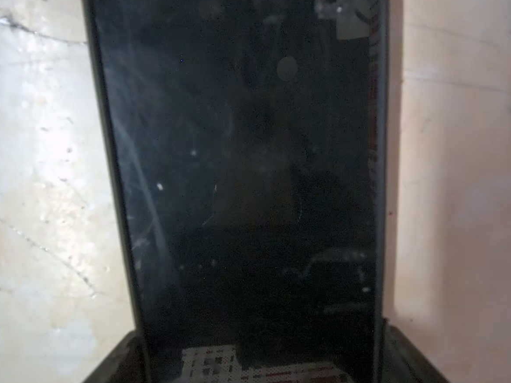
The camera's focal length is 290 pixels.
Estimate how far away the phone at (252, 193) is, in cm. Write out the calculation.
Real size ~ 7.7 cm
Edges: (114, 193), (385, 193)
Size in pixels = 385 - 114 = 271 px
Distance from the camera = focal length * real size / size in pixels = 290 * 7.7 / 271 = 8.2 cm
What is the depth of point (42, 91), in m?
0.083
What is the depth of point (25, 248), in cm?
9.1
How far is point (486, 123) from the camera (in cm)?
8.9
